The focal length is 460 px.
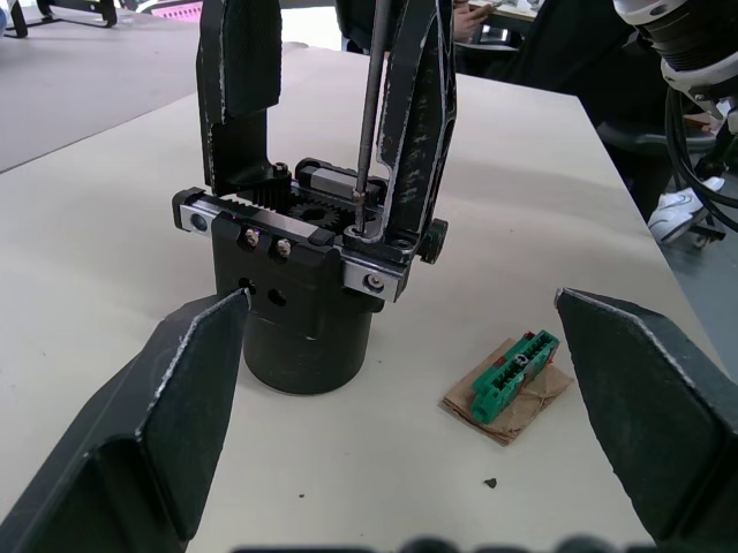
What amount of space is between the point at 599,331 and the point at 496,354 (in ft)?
0.353

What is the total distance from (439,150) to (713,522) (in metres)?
0.087

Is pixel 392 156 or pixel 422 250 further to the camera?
pixel 422 250

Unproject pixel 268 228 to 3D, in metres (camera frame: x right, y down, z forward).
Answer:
(-0.027, -0.013, 0.123)

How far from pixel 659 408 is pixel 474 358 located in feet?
0.398

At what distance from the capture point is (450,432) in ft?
0.514

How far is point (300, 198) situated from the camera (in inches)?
6.14

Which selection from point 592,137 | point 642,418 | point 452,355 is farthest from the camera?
point 592,137

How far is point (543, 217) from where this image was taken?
306mm

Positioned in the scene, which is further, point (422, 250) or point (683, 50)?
point (683, 50)

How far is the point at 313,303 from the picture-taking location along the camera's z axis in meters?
0.124

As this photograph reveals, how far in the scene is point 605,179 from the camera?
38.3cm

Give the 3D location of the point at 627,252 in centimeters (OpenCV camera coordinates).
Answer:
(16.1, -1.4, 28.0)

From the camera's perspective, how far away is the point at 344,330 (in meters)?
0.146

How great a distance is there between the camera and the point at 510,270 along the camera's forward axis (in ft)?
0.805

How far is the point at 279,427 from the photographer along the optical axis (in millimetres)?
149

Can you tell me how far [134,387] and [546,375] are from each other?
0.160 metres

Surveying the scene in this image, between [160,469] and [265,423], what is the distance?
3.63 inches

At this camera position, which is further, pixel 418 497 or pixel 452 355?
pixel 452 355

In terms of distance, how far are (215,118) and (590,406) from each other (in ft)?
0.379

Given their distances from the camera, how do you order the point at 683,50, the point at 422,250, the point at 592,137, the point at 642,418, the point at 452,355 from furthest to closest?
the point at 592,137
the point at 683,50
the point at 452,355
the point at 422,250
the point at 642,418

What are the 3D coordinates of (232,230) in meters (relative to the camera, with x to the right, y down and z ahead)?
(-0.037, -0.012, 0.123)

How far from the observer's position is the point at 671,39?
0.279m
